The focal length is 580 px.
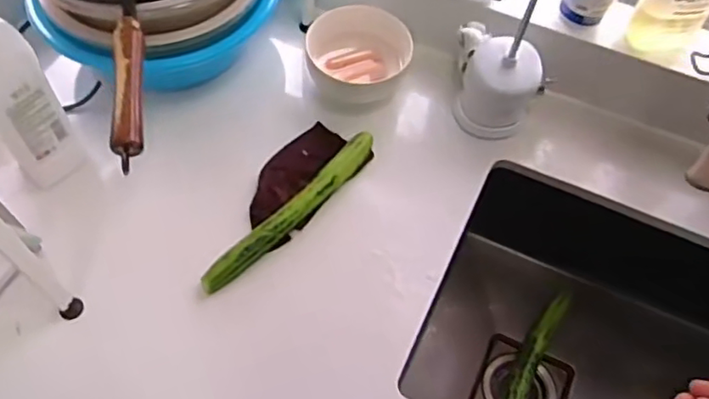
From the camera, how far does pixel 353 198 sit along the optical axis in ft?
2.657

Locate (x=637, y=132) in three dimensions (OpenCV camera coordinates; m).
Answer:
(0.392, -0.091, 0.850)

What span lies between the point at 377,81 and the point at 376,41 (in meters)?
0.054

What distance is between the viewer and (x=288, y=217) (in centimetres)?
70.8

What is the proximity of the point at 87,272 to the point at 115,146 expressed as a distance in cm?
17.8

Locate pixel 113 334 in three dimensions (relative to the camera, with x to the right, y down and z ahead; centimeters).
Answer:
(-28.3, 15.9, 64.7)

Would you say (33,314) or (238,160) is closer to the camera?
(33,314)

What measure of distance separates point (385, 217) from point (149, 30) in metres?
0.414

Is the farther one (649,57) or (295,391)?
(649,57)

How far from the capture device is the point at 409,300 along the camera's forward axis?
0.702 metres

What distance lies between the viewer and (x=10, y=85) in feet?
1.995

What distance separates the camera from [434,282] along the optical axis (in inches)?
28.18

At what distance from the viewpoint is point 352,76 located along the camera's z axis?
0.829 m

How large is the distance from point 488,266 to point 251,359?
0.453 m

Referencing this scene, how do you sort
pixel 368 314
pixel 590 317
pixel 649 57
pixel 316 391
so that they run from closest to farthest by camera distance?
pixel 316 391 → pixel 368 314 → pixel 649 57 → pixel 590 317

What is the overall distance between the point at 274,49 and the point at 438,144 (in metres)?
0.357

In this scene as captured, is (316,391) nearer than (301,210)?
Yes

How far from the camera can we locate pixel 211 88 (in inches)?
39.54

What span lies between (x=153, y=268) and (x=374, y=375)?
30.1 centimetres

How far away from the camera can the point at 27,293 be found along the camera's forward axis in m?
0.656

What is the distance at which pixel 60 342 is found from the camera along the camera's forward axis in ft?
2.070

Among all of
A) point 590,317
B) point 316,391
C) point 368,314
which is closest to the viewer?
point 316,391

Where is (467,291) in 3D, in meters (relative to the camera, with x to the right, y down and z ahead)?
(0.177, 0.148, 0.923)
